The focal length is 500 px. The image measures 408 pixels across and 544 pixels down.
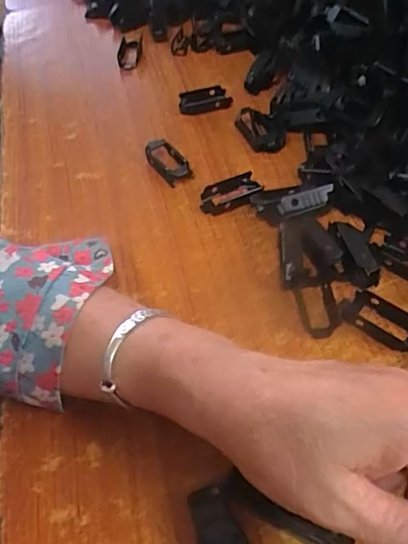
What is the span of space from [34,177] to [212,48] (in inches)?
10.03

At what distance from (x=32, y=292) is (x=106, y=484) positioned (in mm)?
108

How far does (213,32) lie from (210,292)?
0.35 m

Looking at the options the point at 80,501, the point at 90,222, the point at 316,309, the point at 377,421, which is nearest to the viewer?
the point at 377,421

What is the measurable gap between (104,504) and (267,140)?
11.75 inches

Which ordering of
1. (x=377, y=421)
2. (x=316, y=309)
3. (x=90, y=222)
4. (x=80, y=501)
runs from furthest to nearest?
(x=90, y=222) → (x=316, y=309) → (x=80, y=501) → (x=377, y=421)

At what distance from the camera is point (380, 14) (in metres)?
0.44

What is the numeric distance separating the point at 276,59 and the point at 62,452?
40.3cm

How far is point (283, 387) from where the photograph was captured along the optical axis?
8.44 inches

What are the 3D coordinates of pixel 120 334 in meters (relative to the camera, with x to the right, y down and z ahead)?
(-0.041, 0.030, 0.245)

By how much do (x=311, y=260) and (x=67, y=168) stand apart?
0.718ft

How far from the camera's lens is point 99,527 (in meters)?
0.25

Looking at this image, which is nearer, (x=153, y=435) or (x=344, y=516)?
(x=344, y=516)

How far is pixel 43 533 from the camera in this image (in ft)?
0.82

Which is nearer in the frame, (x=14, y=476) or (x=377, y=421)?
(x=377, y=421)

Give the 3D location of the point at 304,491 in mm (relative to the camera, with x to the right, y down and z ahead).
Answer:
(39, 86, 200)

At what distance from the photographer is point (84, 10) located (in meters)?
0.62

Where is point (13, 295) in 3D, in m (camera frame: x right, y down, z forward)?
(-0.099, 0.012, 0.258)

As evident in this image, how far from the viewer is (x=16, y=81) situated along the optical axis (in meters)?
0.53

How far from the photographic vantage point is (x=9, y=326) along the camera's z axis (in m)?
0.25

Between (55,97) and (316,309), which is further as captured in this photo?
(55,97)

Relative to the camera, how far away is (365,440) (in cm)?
19.6

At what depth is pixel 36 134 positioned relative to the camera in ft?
1.48
